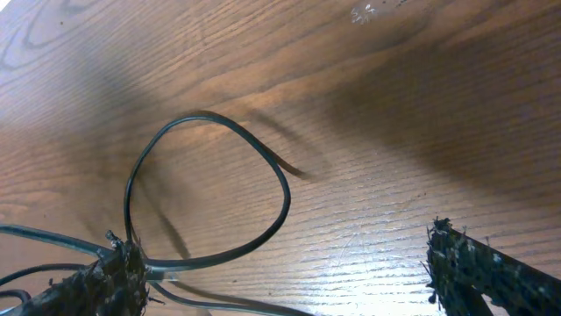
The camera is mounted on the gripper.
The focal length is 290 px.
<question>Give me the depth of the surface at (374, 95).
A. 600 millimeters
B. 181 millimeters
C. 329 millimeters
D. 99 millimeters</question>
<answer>B. 181 millimeters</answer>
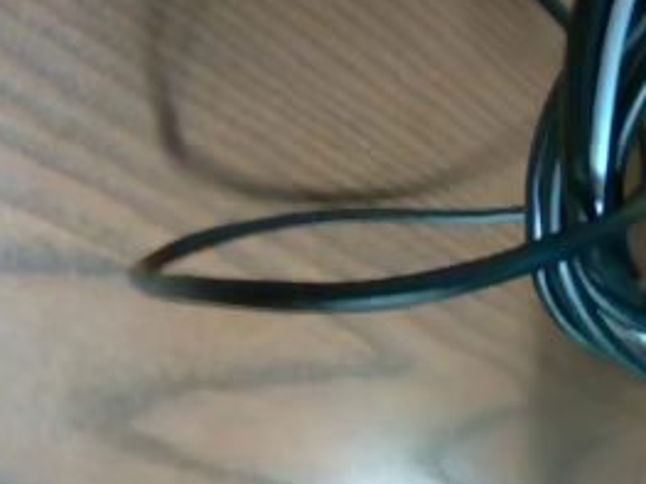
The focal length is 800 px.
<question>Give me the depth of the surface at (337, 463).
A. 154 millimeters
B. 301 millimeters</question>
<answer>B. 301 millimeters</answer>
